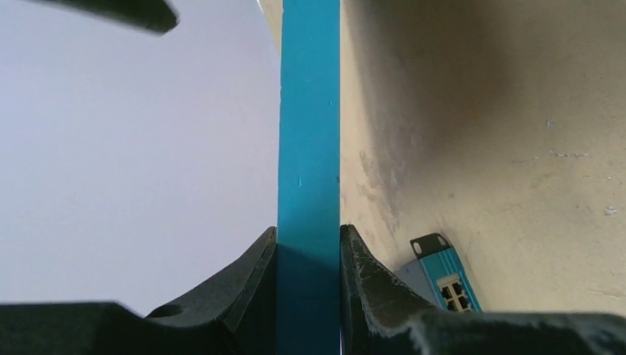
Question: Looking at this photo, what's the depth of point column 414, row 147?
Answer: I'd estimate 0.432 m.

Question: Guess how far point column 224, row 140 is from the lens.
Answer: Roughly 0.755 m.

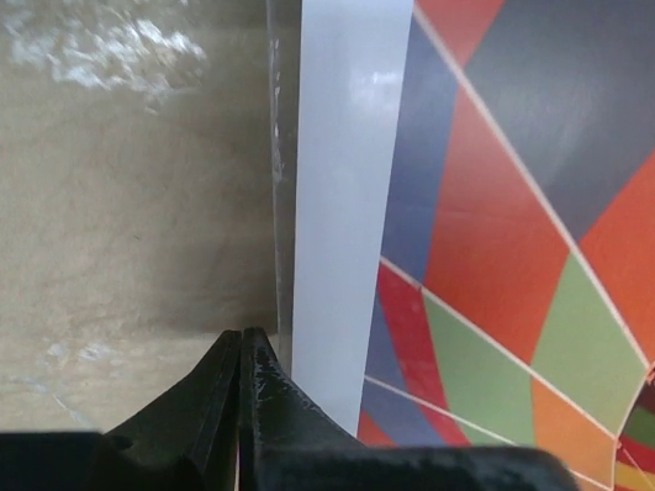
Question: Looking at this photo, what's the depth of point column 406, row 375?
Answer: I'd estimate 0.157 m.

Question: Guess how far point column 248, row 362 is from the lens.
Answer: Roughly 0.113 m.

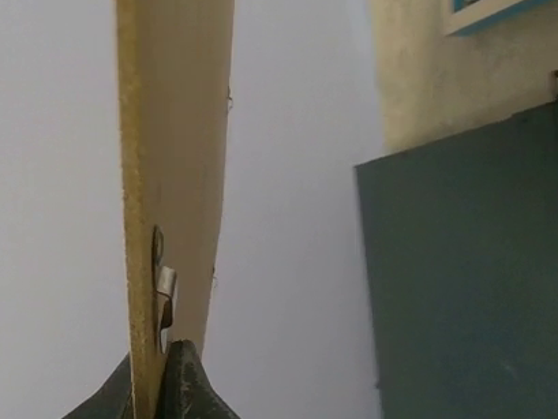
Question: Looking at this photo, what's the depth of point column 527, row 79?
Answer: I'd estimate 0.488 m.

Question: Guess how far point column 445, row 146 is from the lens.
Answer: Roughly 0.515 m.

